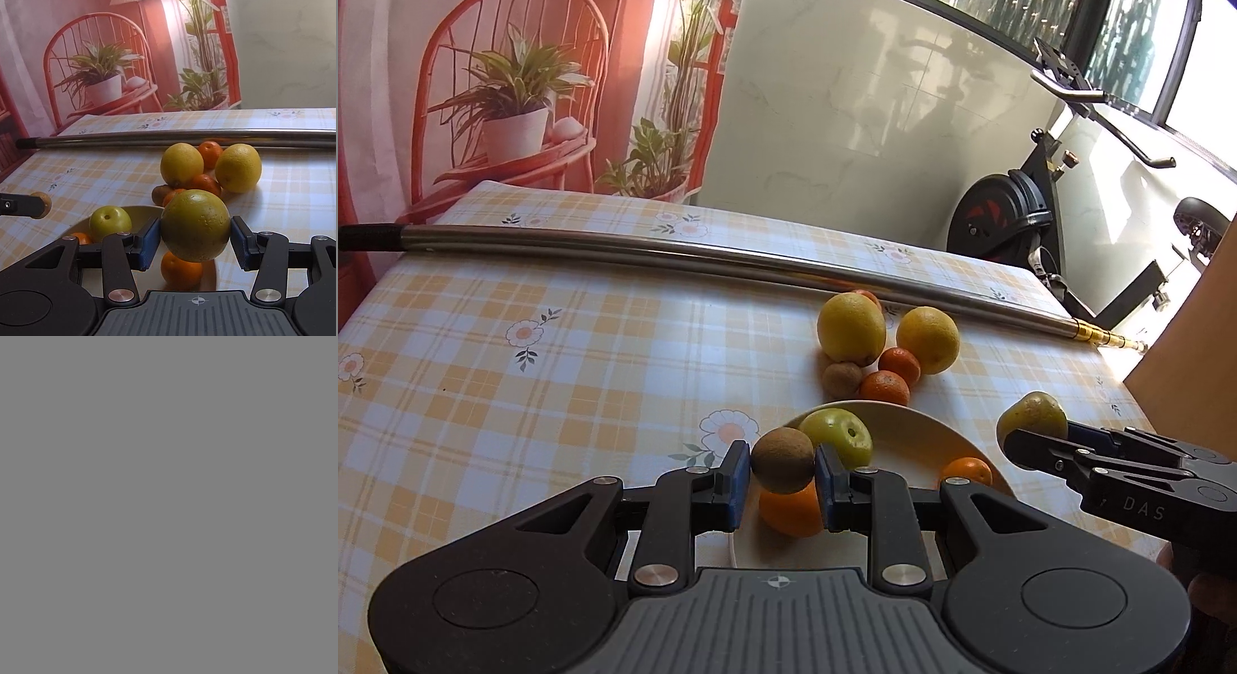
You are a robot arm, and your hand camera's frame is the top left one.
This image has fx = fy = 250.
The width of the large greenish-yellow citrus located at 196,224 is 1.4 inches.
The scene depth at the large greenish-yellow citrus located at 196,224 is 4.8 inches.
